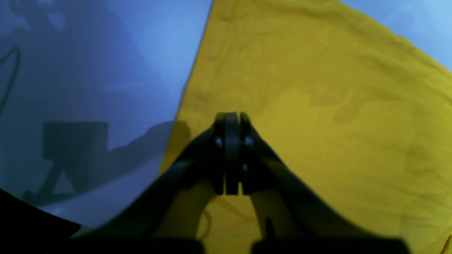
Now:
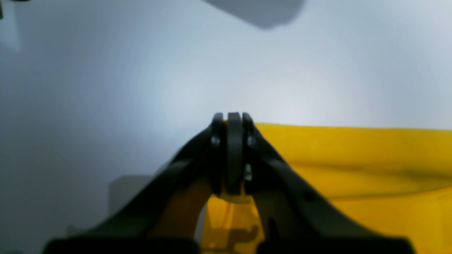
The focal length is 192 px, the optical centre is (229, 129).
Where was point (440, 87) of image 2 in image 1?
out of view
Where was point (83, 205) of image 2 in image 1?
[80, 13]
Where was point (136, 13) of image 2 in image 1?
out of view
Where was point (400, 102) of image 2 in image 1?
[428, 29]
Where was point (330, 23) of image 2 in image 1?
out of view
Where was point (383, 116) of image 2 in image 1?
[411, 35]
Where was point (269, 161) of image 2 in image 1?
on the gripper
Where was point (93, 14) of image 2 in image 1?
out of view
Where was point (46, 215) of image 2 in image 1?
[29, 9]
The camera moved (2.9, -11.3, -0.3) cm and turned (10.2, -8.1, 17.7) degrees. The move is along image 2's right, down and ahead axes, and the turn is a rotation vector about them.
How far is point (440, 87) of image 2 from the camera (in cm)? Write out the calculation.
Same point in image 1: out of view, so can't triangulate
Depth by eye ≈ 20.5 cm
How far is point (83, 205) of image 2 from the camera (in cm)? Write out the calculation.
Same point in image 1: (80, 13)
Lens distortion: small
Corrected for the turn = (80, 13) rotated by (-10.2, 8.1, -17.7) degrees = (108, 101)
Shift in y = 101 - 205 = -104 px
Pixels from centre = 101 - 129 = -28 px
Depth = (focal length * move down - pixels from centre * move ahead) / shift = (192 * (-11.3) - (-28) * (-0.3)) / (-104) = (-2169.6 - 8.4) / (-104) = -2178 / (-104) = 20.9 cm
